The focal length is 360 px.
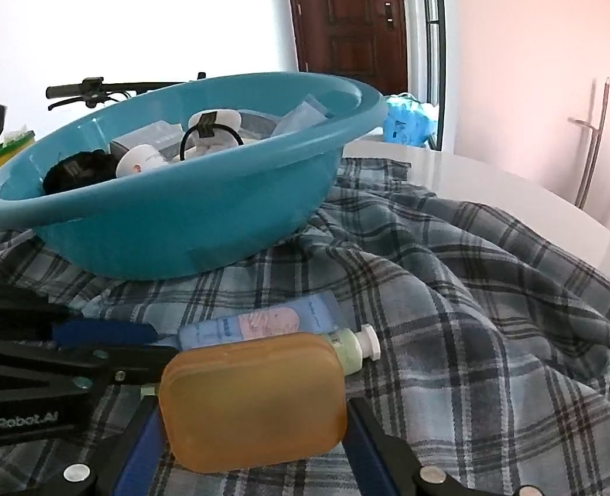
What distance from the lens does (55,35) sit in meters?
0.817

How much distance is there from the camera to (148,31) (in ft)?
4.224

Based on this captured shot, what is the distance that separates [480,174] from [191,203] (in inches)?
13.36

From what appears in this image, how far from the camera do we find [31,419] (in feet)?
0.239

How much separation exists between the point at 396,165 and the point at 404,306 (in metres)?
0.247

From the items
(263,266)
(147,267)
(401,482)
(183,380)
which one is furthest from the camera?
(263,266)

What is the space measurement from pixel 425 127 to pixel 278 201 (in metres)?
2.552

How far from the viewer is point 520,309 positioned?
19.6 centimetres

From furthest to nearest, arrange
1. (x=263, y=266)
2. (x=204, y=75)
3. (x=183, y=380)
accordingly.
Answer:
(x=204, y=75), (x=263, y=266), (x=183, y=380)

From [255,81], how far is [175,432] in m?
0.389

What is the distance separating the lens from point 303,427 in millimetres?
101

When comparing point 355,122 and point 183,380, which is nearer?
point 183,380

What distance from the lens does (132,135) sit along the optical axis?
293mm

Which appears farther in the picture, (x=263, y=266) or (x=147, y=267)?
(x=263, y=266)

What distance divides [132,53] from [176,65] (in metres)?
0.341

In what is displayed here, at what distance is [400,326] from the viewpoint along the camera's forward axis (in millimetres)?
168

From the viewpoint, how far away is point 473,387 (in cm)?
14.2

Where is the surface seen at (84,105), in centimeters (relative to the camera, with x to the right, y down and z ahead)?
(-73.2, -53.7, 101.7)

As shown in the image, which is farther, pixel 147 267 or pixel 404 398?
pixel 147 267

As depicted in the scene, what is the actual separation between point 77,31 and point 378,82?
3.346 metres

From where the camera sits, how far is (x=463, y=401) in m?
0.140

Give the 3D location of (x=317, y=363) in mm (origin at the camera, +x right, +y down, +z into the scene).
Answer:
(4, 34, 103)

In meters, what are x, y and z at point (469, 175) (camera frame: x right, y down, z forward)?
(0.188, -0.087, 0.375)
